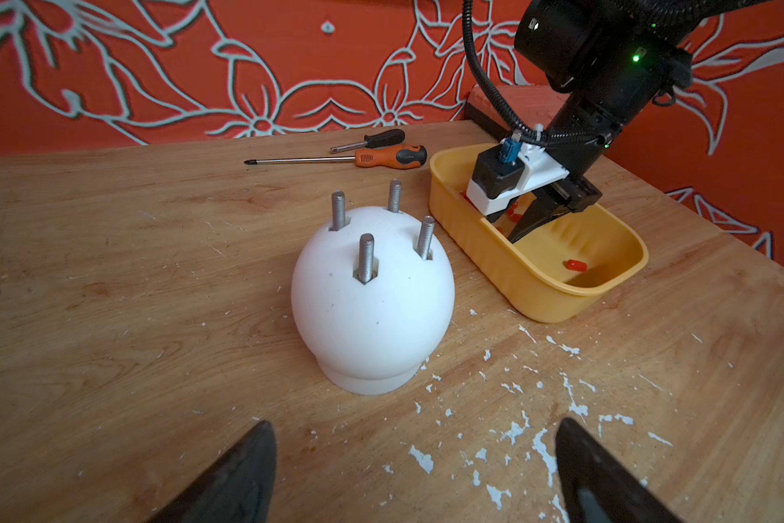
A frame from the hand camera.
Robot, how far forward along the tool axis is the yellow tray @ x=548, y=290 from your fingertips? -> The yellow tray @ x=548, y=290: 171 mm.
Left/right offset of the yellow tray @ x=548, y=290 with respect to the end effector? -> Roughly 121 mm right for the yellow tray @ x=548, y=290.
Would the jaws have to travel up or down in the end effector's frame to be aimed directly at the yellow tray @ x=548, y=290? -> In the gripper's own frame, pointing straight at the yellow tray @ x=548, y=290 requires the gripper to move down.
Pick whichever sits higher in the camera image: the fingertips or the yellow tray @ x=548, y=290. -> The yellow tray @ x=548, y=290 is higher in the camera image.
